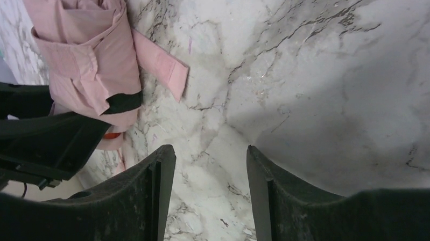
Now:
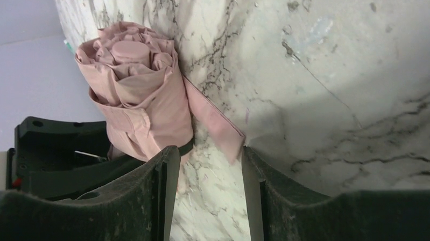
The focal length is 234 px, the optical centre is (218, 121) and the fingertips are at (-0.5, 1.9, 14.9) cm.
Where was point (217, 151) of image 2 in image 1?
[165, 99]
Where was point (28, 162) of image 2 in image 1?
out of view
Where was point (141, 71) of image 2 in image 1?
[89, 7]
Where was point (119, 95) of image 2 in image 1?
[65, 30]
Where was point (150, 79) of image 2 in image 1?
[98, 17]
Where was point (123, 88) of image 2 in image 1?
[71, 19]
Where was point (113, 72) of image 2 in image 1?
[61, 2]
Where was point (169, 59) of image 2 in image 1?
[119, 5]
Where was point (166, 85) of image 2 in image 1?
[114, 28]
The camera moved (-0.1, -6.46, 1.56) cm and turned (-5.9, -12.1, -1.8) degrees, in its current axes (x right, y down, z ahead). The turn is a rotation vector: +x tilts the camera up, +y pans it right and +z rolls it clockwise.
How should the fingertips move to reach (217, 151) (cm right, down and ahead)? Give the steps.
In image 1: (165, 99)
Lens distortion: small
With the camera's turn undone = (165, 99) rotated by (5.9, 12.1, 1.8) degrees = (216, 74)
Disparity in y = 74 - 151 = -77 px
Pixels from centre = 74 - 121 = -47 px
Depth = (focal length * move down - pixels from centre * move ahead) / disparity = (234 * (-6.46) - (-47) * 1.56) / (-77) = (-1511.64 - (-73.32)) / (-77) = -1438.32 / (-77) = 18.7 cm
Right of the camera = (x - centre x) * depth / focal length = (217 - 218) * 18.7 / 234 = -0.1 cm
Down from the camera = (y - centre y) * depth / focal length = (151 - 121) * 18.7 / 234 = 2.4 cm
Offset = (right, down, depth) - fingertips = (-0.1, 2.4, 18.7) - (-0.5, 1.9, 14.9) = (0.4, 0.5, 3.8) cm
Between the fingers? no
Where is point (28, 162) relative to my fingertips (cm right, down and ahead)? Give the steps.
In image 1: out of view, so can't triangulate
Estimated depth ~ 18.8 cm
Right of the camera ~ -15.5 cm
Down from the camera ~ 3.3 cm
Offset = (right, down, depth) - fingertips = (-15.5, 3.3, 18.8) - (-0.5, 1.9, 14.9) = (-15.0, 1.4, 3.9) cm
Between the fingers? no
